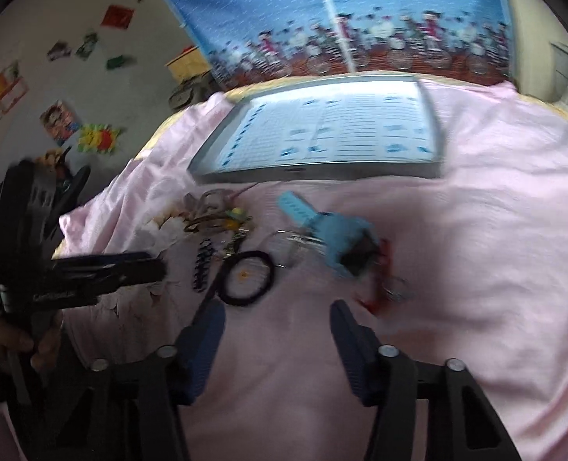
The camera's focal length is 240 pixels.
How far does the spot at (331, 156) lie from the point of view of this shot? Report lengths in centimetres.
Around 29.2 cm.

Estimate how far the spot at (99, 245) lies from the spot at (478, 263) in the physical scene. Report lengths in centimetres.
Around 45.8 cm.

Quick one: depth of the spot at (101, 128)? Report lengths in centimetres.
Around 150.6 cm.

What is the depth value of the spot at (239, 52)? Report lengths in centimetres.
Around 96.0 cm.

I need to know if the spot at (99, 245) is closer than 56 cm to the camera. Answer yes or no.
Yes.

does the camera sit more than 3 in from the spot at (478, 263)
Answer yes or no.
Yes.

